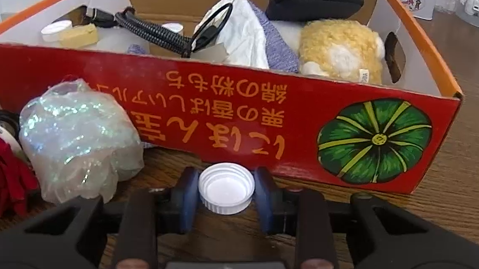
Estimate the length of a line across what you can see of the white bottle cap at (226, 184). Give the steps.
True size ≈ 2.3 cm
Endpoints: (226, 162), (226, 215)
Apparent size = 215 - 162 = 53 px
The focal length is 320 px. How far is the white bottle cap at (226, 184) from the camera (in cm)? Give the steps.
Distance from the camera = focal length · true size / apparent size = 320 · 2.3 / 53 = 13.9 cm
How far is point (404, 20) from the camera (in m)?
0.22
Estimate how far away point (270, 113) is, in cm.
14.9
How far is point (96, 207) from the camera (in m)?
0.08
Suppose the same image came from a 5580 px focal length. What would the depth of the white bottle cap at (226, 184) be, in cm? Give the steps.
Distance from the camera = focal length · true size / apparent size = 5580 · 2.3 / 53 = 242.2 cm
